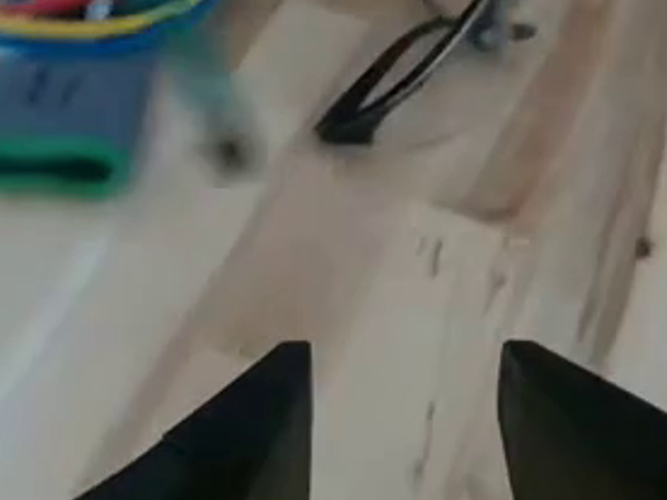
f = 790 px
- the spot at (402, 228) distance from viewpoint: 278 mm
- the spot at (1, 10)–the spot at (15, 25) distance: 11 mm
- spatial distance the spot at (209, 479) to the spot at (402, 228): 216 mm
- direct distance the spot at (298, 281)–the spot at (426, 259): 45 mm
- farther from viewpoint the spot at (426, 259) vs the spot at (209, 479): the spot at (426, 259)
